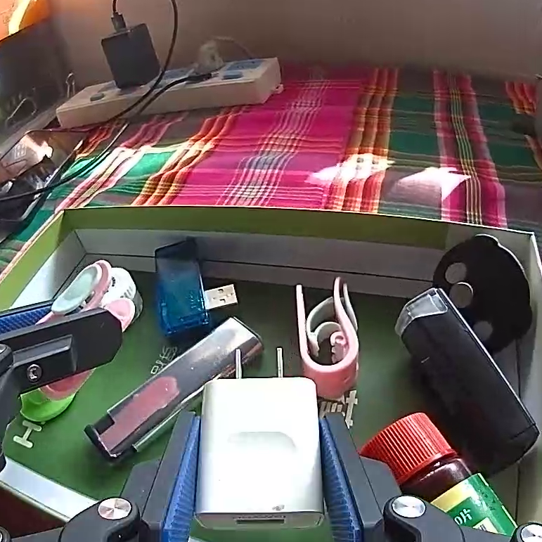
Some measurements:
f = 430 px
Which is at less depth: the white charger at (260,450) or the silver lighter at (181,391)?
white charger
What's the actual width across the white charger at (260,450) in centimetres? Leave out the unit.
3.1
